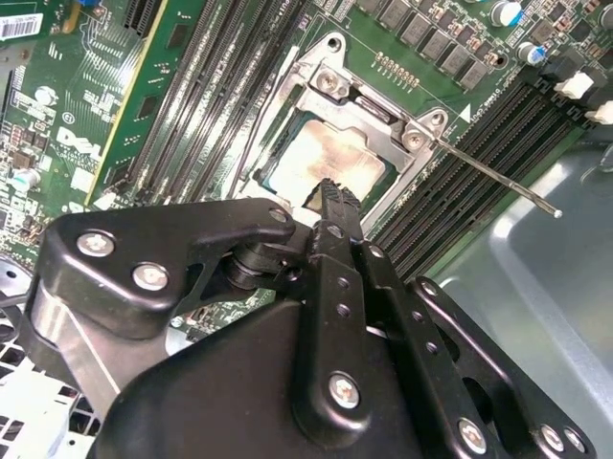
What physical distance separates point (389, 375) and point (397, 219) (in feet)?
0.402

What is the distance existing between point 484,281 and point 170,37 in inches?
6.83

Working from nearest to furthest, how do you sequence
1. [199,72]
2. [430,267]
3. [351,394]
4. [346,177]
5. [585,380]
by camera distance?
[351,394]
[585,380]
[199,72]
[346,177]
[430,267]

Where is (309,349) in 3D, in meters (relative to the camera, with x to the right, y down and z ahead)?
(0.001, 0.022, 0.068)

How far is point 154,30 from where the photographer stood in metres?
0.119

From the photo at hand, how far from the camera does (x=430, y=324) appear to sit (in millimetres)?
95

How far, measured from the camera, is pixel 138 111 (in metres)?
0.143

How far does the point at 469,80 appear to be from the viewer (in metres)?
0.153

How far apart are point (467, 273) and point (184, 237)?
0.534 ft

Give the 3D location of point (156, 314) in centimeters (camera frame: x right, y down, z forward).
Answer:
(-2.6, 1.5, 6.6)

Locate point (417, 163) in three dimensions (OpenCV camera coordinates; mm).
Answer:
(53, -30, 178)

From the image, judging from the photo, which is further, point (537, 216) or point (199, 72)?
point (537, 216)

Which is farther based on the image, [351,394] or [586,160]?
[586,160]

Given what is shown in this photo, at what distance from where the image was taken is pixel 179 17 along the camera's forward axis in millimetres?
128

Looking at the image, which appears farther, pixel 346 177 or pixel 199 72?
pixel 346 177

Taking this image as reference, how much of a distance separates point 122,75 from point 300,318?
0.445 ft

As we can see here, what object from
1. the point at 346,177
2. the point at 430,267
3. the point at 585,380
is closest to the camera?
the point at 585,380

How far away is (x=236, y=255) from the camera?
106 mm

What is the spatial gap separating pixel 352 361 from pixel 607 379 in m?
0.111

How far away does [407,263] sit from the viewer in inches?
8.28

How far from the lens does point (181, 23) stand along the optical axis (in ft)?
0.432

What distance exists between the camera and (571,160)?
17.7 centimetres
